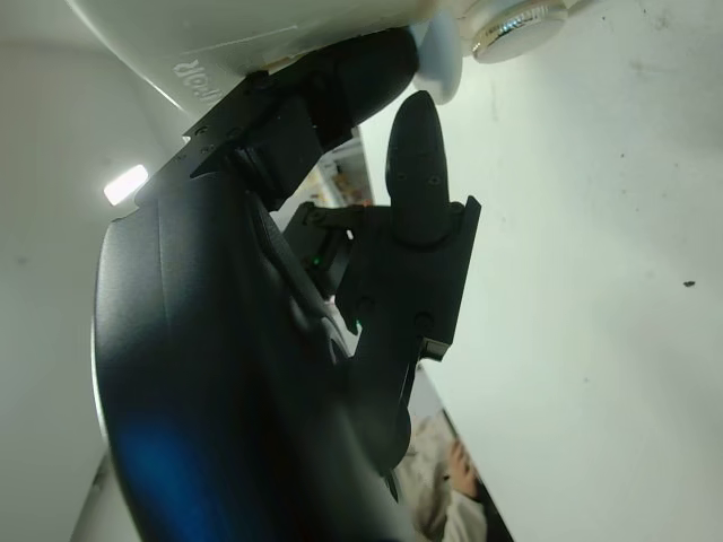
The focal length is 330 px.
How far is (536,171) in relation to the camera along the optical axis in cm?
13.1

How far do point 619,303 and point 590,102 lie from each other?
2.69 inches

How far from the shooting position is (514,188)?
0.487 feet

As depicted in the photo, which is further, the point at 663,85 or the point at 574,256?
the point at 574,256

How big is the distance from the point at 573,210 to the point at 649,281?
0.033 metres

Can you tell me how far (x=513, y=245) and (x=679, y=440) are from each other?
0.312 ft

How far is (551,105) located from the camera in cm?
11.2

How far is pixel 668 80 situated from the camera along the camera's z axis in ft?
0.252

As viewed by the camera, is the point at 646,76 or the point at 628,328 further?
the point at 628,328

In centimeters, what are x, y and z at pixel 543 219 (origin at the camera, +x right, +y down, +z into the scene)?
(7.9, -1.7, 13.8)

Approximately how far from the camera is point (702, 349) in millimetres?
93

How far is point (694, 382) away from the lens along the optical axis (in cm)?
9.9

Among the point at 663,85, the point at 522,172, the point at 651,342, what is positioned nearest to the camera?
the point at 663,85

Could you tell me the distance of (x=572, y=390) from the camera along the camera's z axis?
17.0 centimetres

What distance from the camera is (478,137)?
0.160 meters

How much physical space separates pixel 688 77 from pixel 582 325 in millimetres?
99

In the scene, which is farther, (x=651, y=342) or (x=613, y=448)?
(x=613, y=448)

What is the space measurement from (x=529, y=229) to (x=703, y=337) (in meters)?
0.071

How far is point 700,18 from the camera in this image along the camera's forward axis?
66 mm

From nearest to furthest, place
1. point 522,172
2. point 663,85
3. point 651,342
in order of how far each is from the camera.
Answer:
point 663,85
point 651,342
point 522,172

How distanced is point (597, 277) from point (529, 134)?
5.9 cm

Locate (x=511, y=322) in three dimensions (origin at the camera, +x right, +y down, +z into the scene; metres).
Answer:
(0.098, 0.037, 0.206)

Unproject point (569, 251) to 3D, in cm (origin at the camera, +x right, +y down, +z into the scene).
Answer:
(8.5, -0.4, 13.1)
